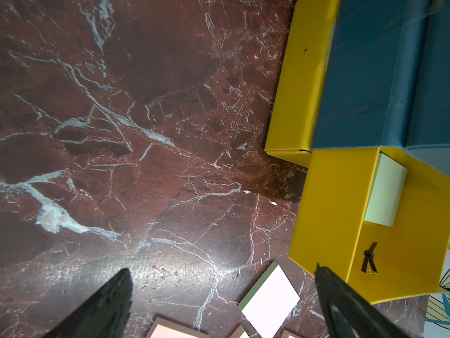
Question: Does the TCP fall short of the green sticky note near (390, 173) after 7.3 centimeters along its heading? Write 1 for yes and 0 for no.
Answer: 1

Question: The green sticky note near (390, 173), relative to the gripper: left side or right side?
Answer: right

